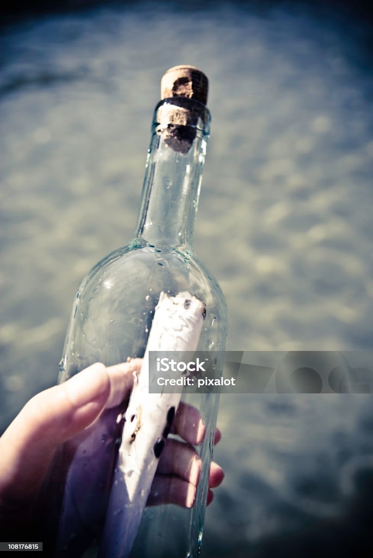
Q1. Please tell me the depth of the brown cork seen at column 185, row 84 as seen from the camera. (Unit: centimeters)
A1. The depth is 27.7 cm.

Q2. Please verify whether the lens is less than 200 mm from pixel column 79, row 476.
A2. No

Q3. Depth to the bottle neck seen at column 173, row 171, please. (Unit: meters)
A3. About 0.280 m.

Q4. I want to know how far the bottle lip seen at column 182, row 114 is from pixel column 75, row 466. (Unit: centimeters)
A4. Just about 16.8 cm.

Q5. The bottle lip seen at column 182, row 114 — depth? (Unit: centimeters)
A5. Its depth is about 27.3 cm.

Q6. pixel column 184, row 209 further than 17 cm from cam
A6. Yes

